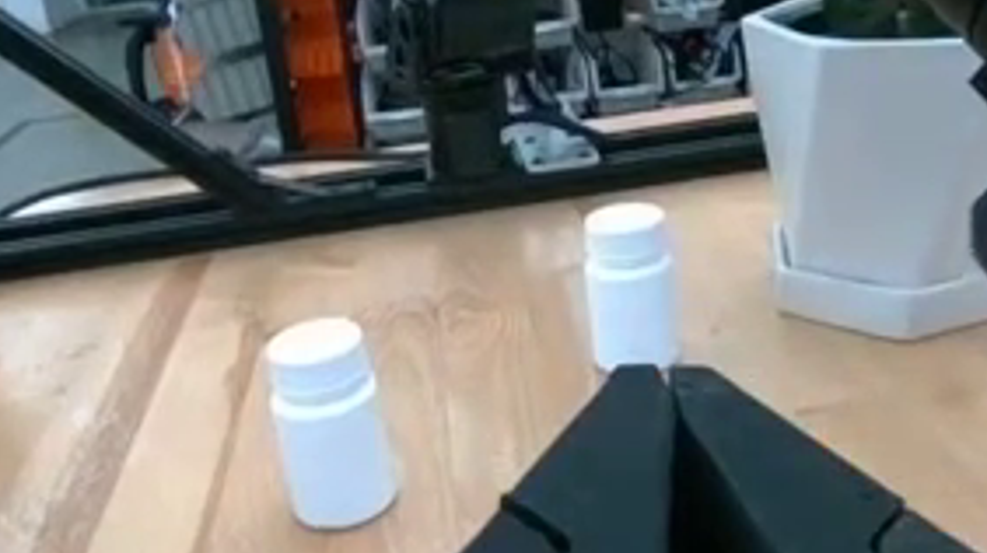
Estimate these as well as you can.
Give me the width of the bottle seen at <337, 456>, please. Use a full sentence.
=> The physical width of the bottle seen at <337, 456> comes out to 3.8 cm.
The bottle seen at <337, 456> length? Use a full sentence.
=> The longest visible dimension of the bottle seen at <337, 456> is 7.9 cm.
The bottle seen at <337, 456> — depth? Use a full sentence.
=> The distance between the lens and the bottle seen at <337, 456> is 41.7 cm.
